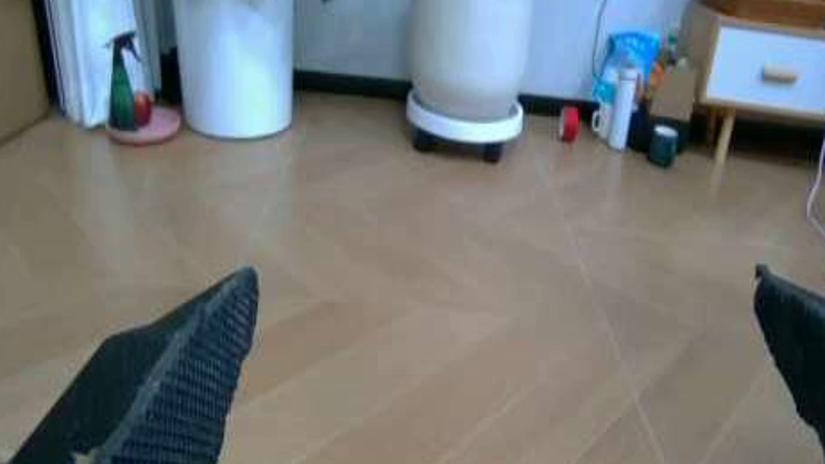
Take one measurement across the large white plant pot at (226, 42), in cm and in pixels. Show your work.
Actual span: about 33.9 cm
Edge pixels: (178, 42), (292, 42)
Span in the image = 292 - 178 = 114 px
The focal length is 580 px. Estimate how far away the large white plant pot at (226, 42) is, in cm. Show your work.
Depth = focal length * actual span / span in the image = 580 * 33.9 / 114 = 172.5 cm
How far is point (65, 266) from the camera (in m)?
1.222
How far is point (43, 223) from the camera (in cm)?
134.0
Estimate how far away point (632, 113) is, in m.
2.112
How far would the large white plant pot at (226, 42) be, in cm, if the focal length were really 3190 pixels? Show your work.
Depth = focal length * actual span / span in the image = 3190 * 33.9 / 114 = 948.6 cm
